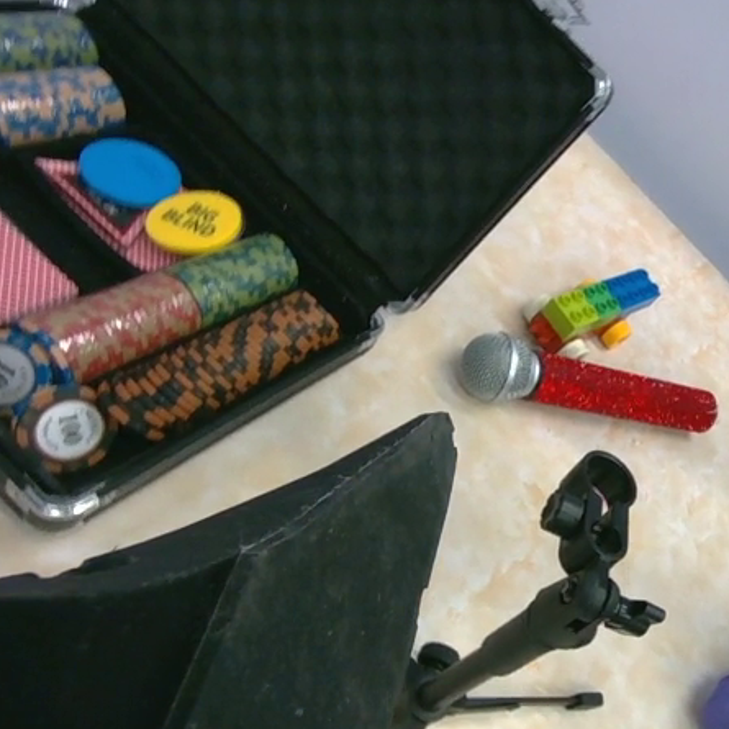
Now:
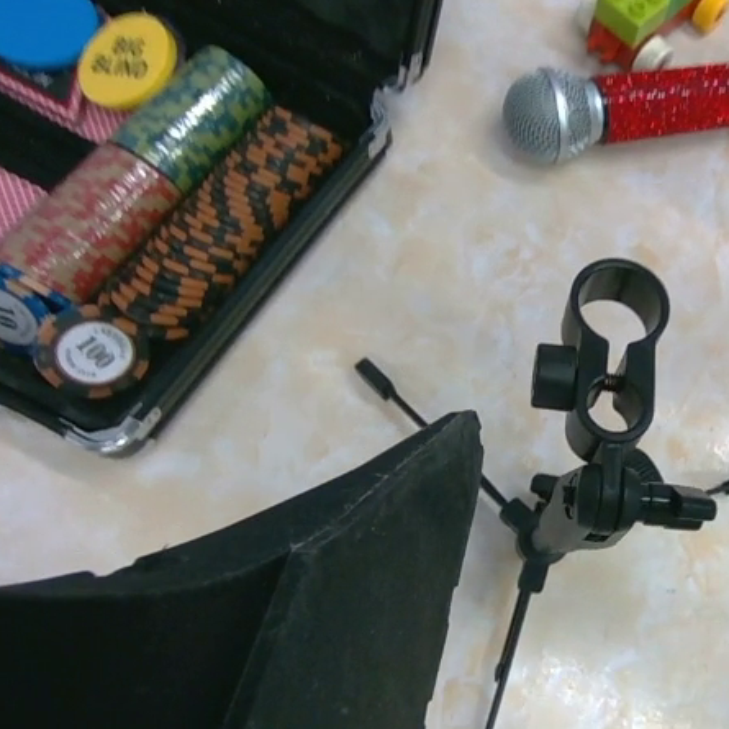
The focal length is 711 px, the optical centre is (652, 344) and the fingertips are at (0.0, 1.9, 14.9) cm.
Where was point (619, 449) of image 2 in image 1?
[605, 566]
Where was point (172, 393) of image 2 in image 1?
[129, 484]
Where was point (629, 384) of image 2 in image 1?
[612, 530]
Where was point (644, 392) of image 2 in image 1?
[621, 537]
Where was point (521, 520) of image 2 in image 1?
[414, 678]
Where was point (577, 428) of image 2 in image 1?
[574, 548]
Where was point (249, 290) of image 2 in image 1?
[229, 421]
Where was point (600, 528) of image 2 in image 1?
[586, 614]
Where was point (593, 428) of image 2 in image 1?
[591, 548]
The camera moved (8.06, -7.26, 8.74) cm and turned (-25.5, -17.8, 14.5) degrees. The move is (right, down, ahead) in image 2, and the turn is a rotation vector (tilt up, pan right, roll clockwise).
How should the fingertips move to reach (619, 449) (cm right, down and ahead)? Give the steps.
Match in image 1: (605, 566)
Lens distortion: small
Without the rotation = (605, 566) rotated by (25.5, 17.8, -14.5) degrees = (846, 221)
Disparity in y = 221 − 449 = -228 px
Pixels from centre = 221 − 344 = -123 px
Depth = (focal length × move down − pixels from centre × move ahead) / disparity = (711 × (-7.26) − (-123) × 8.74) / (-228) = (-5161.86 − (-1075.02)) / (-228) = -4086.84 / (-228) = 17.9 cm
Right of the camera = (x − centre x) × depth / focal length = (619 − 652) × 17.9 / 711 = -0.8 cm
Down from the camera = (y − centre y) × depth / focal length = (449 − 344) × 17.9 / 711 = 2.6 cm
Offset = (right, down, depth) − fingertips = (-0.8, 2.6, 17.9) − (0.0, 1.9, 14.9) = (-0.8, 0.7, 3.0) cm
Between the fingers? no
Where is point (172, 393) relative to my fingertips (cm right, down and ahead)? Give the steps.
Match in image 1: (129, 484)
Lens distortion: small
Without the rotation = (129, 484) rotated by (25.5, 17.8, -14.5) degrees = (424, 249)
Disparity in x = 424 − 172 = 252 px
Pixels from centre = 424 − 652 = -228 px
Depth = (focal length × move right − pixels from centre × move ahead) / disparity = (711 × 8.06 − (-228) × 8.74) / 252 = (5730.66 − (-1992.72)) / 252 = 7723.38 / 252 = 30.6 cm
Right of the camera ≈ -20.9 cm
Down from the camera ≈ 2.2 cm
Offset = (right, down, depth) − fingertips = (-20.9, 2.2, 30.6) − (0.0, 1.9, 14.9) = (-20.9, 0.3, 15.7) cm
Between the fingers? no
